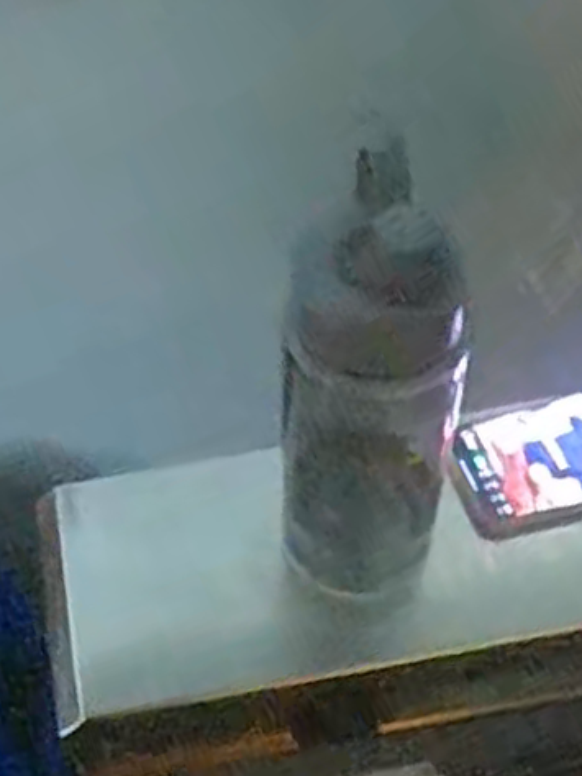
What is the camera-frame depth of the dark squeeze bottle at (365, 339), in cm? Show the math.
Edges: (373, 149), (373, 597)
Actual size parallel to the image plane: about 23.6 cm
Size in the image = 597 - 149 = 448 px
Focal length: about 1070 px
Distance = focal length * actual size / size in the image = 1070 * 23.6 / 448 = 56.4 cm
